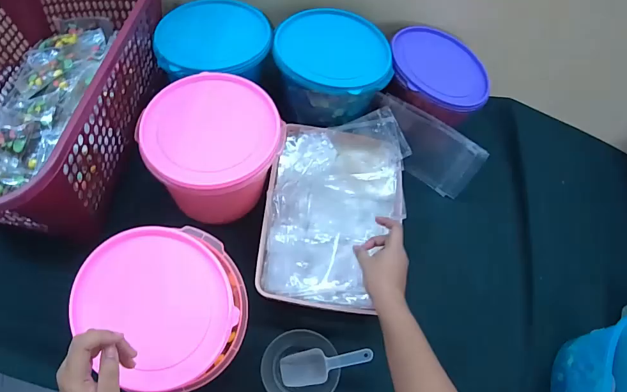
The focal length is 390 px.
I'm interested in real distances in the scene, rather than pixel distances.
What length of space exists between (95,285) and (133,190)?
0.303 m

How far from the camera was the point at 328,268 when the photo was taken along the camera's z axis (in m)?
0.641

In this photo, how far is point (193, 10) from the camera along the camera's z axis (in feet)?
2.163

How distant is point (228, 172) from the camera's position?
546mm

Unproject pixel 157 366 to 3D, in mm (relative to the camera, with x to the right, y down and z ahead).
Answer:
(-178, 198, 398)

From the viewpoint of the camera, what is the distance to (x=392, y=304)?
0.505m

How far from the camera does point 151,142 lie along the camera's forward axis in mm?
541

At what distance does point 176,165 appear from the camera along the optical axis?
53.8cm

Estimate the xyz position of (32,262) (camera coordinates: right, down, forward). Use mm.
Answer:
(-524, 110, 593)

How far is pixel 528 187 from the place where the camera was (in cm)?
79.3

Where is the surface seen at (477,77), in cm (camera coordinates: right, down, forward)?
(33.2, -24.3, 71.1)

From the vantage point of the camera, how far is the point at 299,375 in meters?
0.577

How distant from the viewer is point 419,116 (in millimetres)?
719
